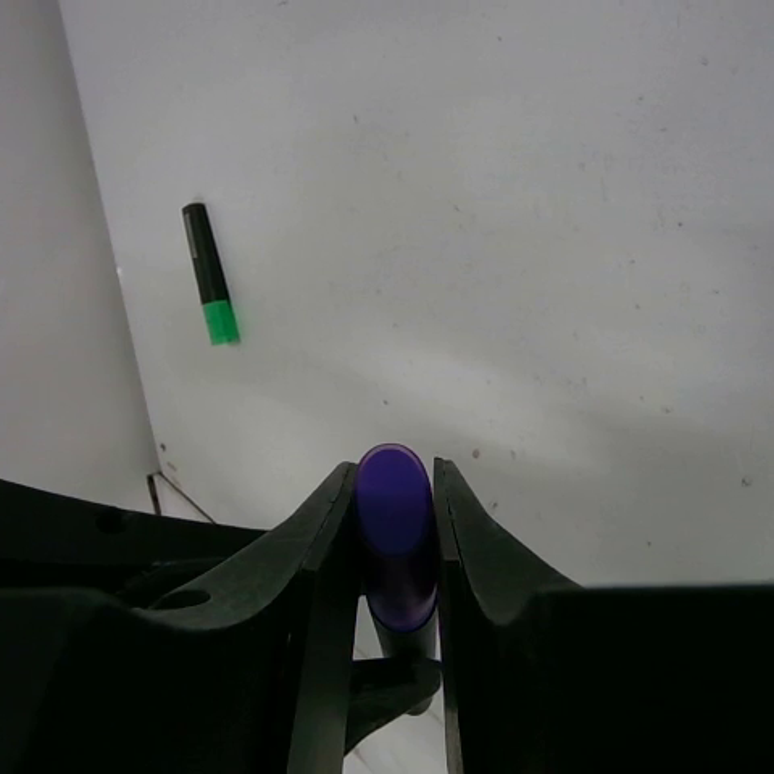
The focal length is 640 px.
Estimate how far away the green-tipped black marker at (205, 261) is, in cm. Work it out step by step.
Actual size ~ 10.4 cm
Opposite edges: (191, 203), (227, 344)
Size in the image = sqrt((227 - 191)**2 + (344 - 203)**2) = 146 px
Depth = focal length * actual size / size in the image = 640 * 10.4 / 146 = 45.6 cm
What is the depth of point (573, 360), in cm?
24.9
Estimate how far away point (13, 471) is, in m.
0.688
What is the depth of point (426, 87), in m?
0.266
